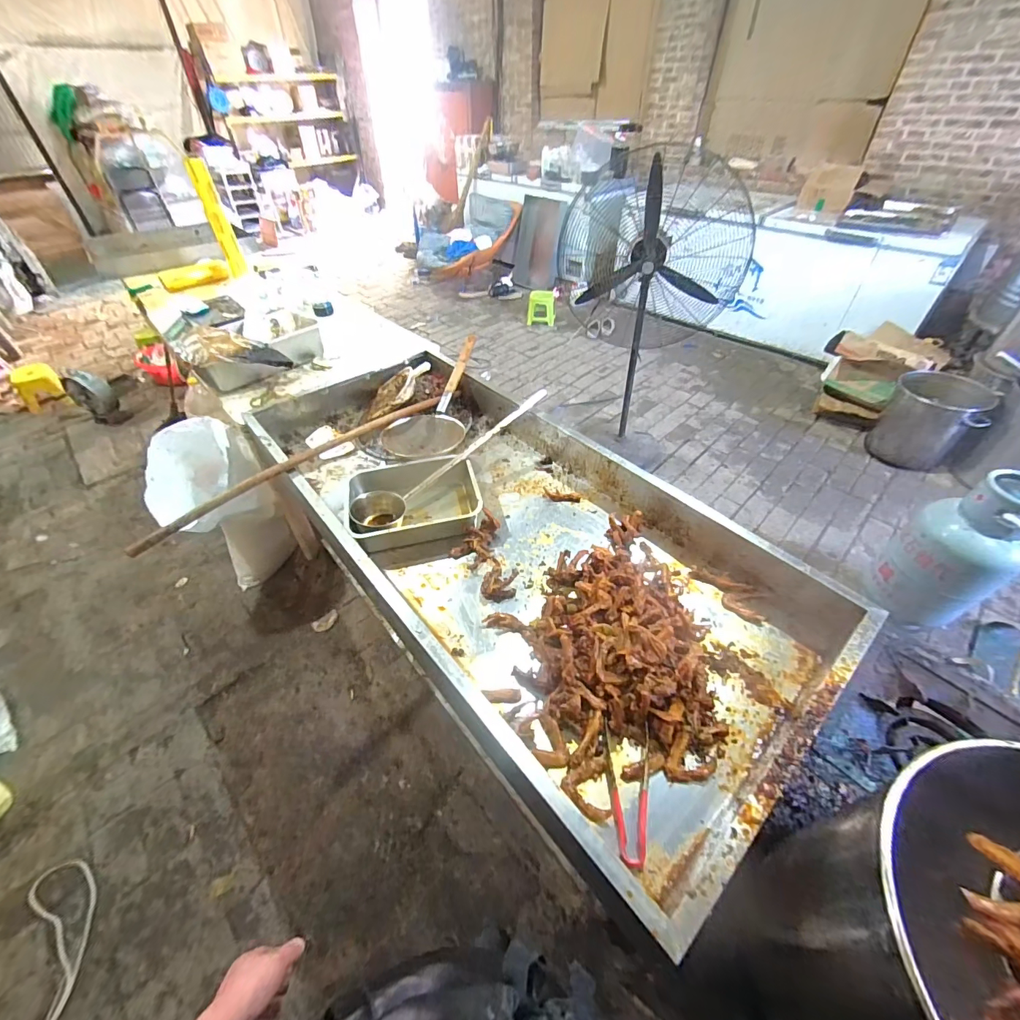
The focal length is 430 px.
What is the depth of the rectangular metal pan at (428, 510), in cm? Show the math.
Edges: (347, 519), (481, 492)
Real size ~ 42.0 cm
Size in the image = sqrt((481 - 347)**2 + (519 - 492)**2) = 137 px
Depth = focal length * real size / size in the image = 430 * 42.0 / 137 = 131.8 cm
